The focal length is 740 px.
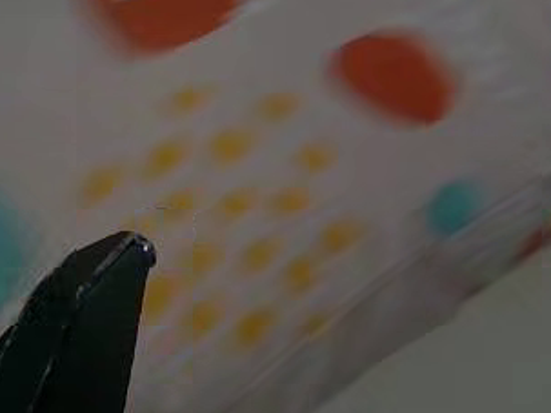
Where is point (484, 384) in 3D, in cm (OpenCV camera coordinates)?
(11.0, 9.4, 39.0)

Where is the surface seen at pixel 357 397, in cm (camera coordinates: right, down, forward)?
(4.2, 9.7, 38.1)

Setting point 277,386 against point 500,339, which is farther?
point 500,339

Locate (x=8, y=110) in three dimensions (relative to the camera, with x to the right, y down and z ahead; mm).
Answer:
(-107, -39, 305)

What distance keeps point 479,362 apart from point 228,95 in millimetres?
199

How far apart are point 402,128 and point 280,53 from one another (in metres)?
0.06

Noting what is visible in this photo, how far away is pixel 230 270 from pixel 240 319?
2.0 centimetres

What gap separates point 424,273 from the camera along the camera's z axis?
0.34 metres

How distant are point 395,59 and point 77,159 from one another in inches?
6.00

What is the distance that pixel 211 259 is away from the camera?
0.29 metres

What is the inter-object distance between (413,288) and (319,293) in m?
0.05

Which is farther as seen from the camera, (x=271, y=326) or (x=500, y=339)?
(x=500, y=339)

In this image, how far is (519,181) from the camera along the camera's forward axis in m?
0.36

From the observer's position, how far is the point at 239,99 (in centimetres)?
31.5

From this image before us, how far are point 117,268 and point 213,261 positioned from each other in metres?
0.19

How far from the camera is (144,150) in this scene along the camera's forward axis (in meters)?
0.30

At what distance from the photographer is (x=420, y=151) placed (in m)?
0.34

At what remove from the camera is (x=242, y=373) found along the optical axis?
299mm

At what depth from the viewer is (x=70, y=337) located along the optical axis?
83mm

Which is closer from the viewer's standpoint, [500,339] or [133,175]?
[133,175]

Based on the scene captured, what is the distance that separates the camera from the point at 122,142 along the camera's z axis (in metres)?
0.30
